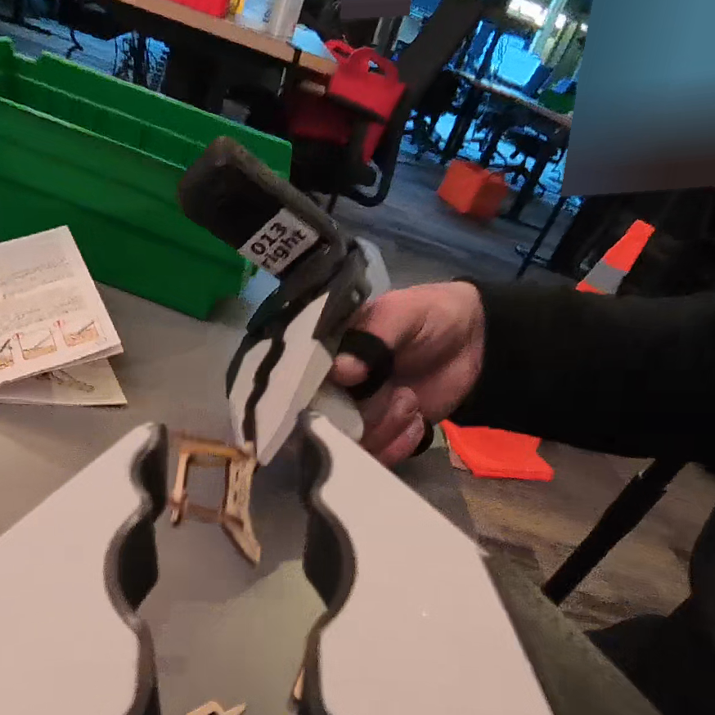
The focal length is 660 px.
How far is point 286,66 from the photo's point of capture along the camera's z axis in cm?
185.1

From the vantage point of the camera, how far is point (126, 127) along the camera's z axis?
63.9 cm

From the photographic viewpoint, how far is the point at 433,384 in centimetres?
40.5

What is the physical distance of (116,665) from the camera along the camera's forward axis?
0.067 metres

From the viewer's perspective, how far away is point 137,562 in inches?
3.70

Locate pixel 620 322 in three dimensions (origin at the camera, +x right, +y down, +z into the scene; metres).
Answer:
(0.150, -0.012, 0.449)

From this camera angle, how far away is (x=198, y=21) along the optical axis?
169.1 cm

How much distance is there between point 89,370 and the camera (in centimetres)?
38.4

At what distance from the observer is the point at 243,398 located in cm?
32.0

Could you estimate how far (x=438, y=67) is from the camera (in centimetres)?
248.1

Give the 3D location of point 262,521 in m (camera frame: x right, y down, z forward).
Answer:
(-0.051, 0.087, 0.327)

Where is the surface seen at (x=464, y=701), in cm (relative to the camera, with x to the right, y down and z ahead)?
(1.1, 3.8, 7.0)
